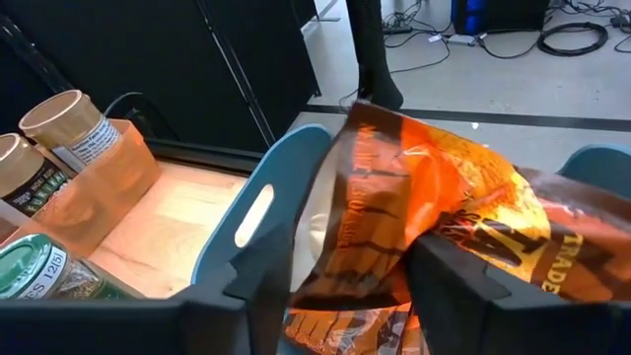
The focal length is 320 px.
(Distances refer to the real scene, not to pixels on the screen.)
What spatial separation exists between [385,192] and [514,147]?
4.910ft

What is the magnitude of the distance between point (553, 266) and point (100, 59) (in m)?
1.181

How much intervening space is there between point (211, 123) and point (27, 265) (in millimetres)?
1203

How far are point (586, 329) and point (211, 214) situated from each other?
299 millimetres

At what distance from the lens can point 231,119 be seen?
138.7cm

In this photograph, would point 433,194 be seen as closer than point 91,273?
Yes

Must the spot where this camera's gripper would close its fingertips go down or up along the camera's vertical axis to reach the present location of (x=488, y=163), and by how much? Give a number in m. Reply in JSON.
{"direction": "up", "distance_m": 0.024}

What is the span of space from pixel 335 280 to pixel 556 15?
2496 mm

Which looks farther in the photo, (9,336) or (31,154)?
(31,154)

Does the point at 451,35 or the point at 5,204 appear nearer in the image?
the point at 5,204

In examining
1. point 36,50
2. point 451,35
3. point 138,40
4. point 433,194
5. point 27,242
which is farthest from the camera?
point 451,35

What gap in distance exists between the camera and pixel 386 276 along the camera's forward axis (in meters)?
0.094

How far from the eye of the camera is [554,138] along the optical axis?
4.300ft

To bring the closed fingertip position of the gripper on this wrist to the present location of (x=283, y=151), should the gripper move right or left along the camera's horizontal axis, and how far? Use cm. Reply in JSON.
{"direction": "left", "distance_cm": 3.4}

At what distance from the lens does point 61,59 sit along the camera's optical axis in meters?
0.875

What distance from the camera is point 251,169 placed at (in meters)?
0.312

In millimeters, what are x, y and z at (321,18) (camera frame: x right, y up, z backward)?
(43, 1430, -2816)

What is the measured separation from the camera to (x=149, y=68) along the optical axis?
1060 mm

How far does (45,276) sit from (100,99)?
1.006 metres

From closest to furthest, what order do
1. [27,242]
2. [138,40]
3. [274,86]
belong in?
[27,242]
[138,40]
[274,86]

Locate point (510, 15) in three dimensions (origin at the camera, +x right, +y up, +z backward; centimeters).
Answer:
(113.5, 96.3, -185.0)

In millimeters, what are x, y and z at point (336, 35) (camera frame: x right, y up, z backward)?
(155, 1138, -2504)

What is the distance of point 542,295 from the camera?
2.41 inches

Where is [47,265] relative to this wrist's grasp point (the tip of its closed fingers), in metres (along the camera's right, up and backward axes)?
(-0.152, -0.027, -0.056)

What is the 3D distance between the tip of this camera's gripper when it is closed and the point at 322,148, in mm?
129

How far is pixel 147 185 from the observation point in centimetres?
35.7

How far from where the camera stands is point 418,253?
3.55 inches
